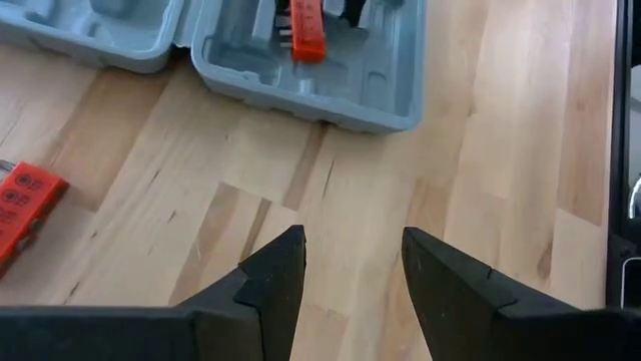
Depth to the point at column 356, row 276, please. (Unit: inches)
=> approximately 6.9 in
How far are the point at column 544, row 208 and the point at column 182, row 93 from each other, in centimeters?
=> approximately 24.5 cm
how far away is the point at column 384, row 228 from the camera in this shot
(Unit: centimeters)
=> approximately 18.6 cm
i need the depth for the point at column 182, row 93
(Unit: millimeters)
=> approximately 167 mm
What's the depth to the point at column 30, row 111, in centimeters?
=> approximately 14.5 cm
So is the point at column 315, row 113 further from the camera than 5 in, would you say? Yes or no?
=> yes
